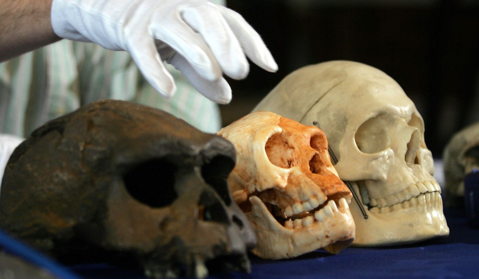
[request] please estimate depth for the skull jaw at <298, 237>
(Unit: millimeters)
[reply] 649
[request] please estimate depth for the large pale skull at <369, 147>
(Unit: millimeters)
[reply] 754
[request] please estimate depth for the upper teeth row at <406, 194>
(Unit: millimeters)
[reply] 729
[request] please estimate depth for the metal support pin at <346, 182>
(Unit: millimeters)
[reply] 745
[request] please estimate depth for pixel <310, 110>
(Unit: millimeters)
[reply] 759
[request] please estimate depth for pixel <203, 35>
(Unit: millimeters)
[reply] 653
